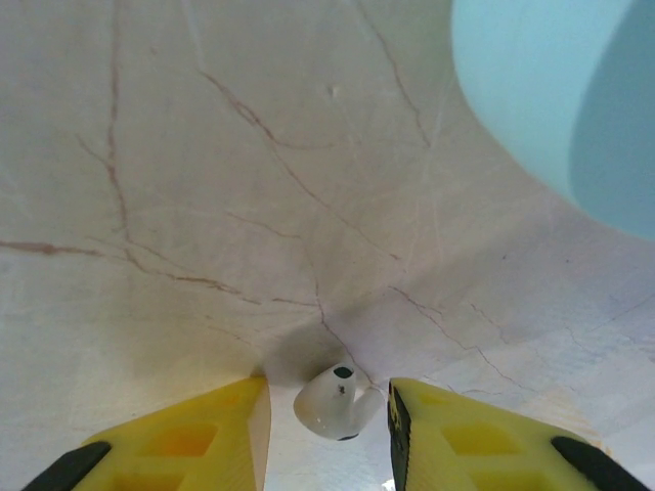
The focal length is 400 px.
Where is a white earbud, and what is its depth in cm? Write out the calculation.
Location: (325, 406)
Edge pixels: (312, 431), (355, 383)
Size in pixels = sqrt((355 - 312)**2 + (431 - 383)**2) = 64 px
Actual size ~ 1.4 cm
Distance = focal length * actual size / size in pixels = 400 * 1.4 / 64 = 8.8 cm
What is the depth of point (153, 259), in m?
0.056
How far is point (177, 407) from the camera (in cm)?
7.5
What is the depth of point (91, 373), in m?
0.070
